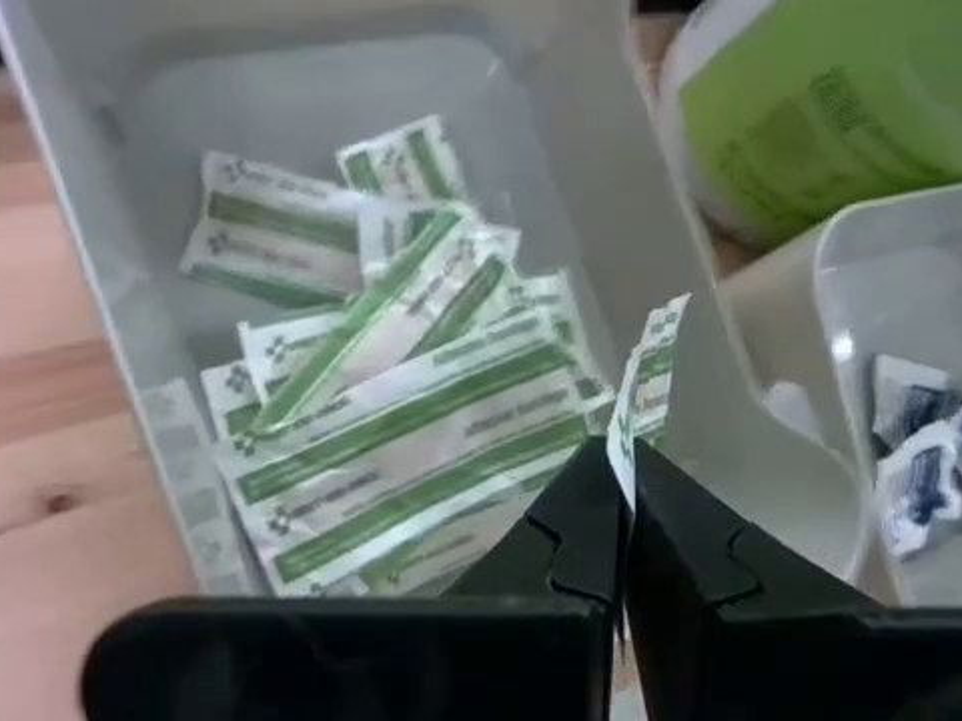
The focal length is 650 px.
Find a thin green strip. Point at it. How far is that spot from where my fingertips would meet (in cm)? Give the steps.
Where the fingertips would meet: pixel (615, 478), depth ≈ 11.0 cm
Thin green strip: pixel (562, 433), depth ≈ 18.2 cm
Forward = object depth - fingertip depth = 18.2 - 11.0 = 7.2 cm
Right of the fingertips ≈ -0.8 cm
Down from the fingertips ≈ 0.0 cm
Distance = √(forward² + right² + down²) = √(7.2² + (-0.8)² + 0.0²) = 7.2 cm
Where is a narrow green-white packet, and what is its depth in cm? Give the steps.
Location: (273, 247)
Edge pixels: (200, 214), (357, 258)
Span in the image = √((357 - 200)² + (258 - 214)²) = 163 px
Actual span ≈ 4.2 cm
Depth = focal length × actual span / span in the image = 650 × 4.2 / 163 = 16.7 cm
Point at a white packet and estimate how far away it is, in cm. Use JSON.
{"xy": [401, 167], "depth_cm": 18.7}
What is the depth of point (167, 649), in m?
0.035
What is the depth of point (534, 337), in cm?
17.8
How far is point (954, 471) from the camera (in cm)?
26.3
